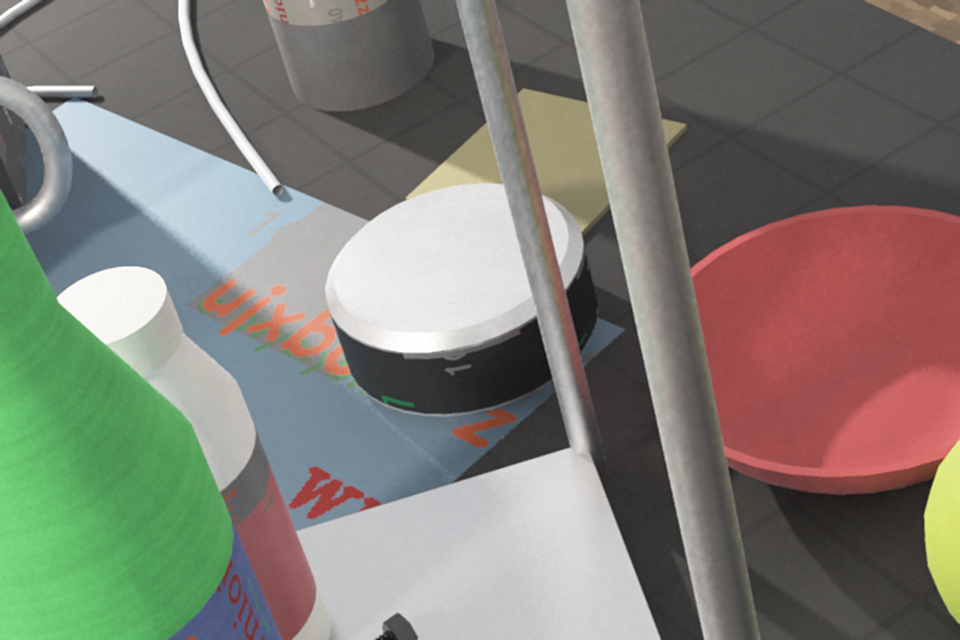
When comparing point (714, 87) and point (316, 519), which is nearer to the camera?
point (316, 519)

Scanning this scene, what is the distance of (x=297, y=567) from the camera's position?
510 mm

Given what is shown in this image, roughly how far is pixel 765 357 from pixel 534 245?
110 millimetres

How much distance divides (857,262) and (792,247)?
0.067ft

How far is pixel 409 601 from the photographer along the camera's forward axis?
1.756 ft

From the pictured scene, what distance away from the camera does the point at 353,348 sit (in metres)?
0.610

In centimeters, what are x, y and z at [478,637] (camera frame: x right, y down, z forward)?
(0.0, 8.5, 51.9)

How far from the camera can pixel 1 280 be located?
343 millimetres

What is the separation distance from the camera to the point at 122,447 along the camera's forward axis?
36.6 cm

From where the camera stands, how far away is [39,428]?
0.355 metres

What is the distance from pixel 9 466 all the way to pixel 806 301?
313mm

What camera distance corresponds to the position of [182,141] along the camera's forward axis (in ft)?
2.559

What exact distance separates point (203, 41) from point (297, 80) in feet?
0.282

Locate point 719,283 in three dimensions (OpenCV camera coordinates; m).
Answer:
(0.074, -0.011, 0.597)

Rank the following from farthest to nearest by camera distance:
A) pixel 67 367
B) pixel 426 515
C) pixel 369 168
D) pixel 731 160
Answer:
pixel 369 168 > pixel 731 160 > pixel 426 515 > pixel 67 367

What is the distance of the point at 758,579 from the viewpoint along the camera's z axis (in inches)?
20.95

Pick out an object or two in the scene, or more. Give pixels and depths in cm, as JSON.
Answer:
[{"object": "can", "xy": [451, 303], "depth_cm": 60.0}]

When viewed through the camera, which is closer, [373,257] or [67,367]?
[67,367]
